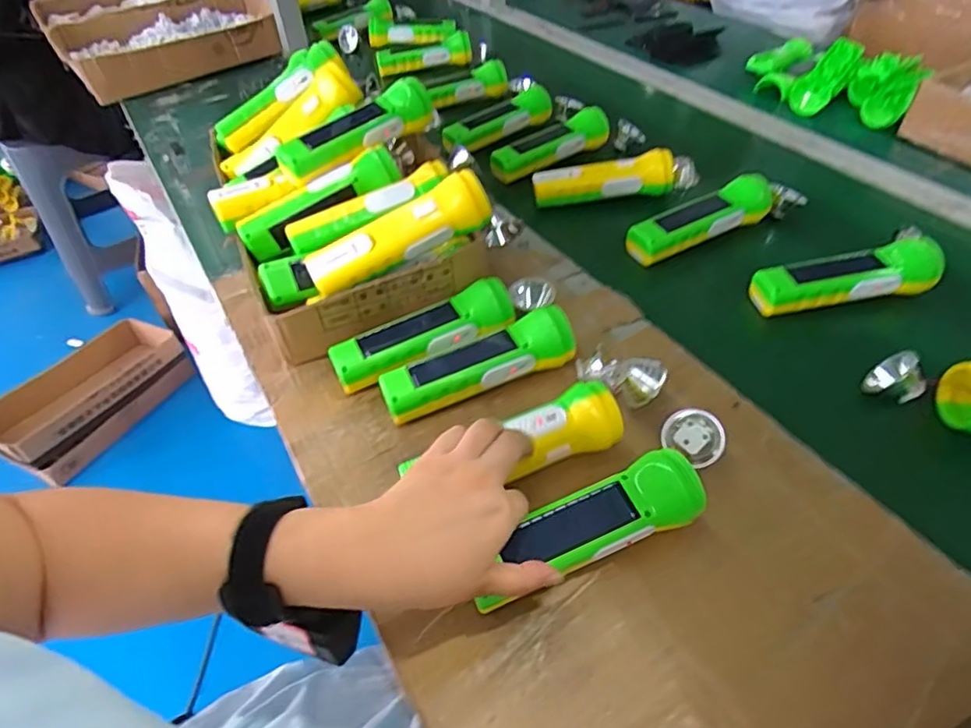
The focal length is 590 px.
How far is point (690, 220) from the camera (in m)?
0.630
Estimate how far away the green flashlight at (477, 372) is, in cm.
50.2
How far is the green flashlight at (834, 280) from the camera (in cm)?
57.1
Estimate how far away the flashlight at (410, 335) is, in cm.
52.9
